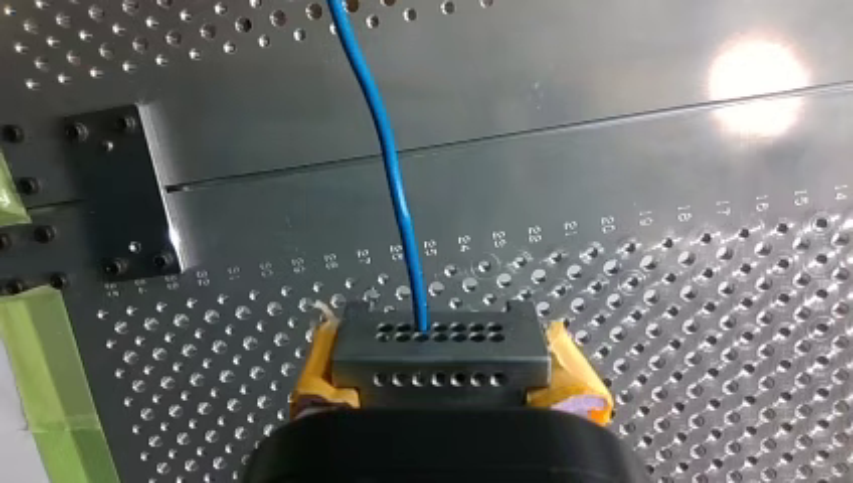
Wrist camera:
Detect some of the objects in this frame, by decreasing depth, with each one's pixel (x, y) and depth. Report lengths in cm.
1. green tape: [37, 333], 38.7 cm
2. green tape: [13, 210], 36.6 cm
3. black metal plate: [133, 234], 35.9 cm

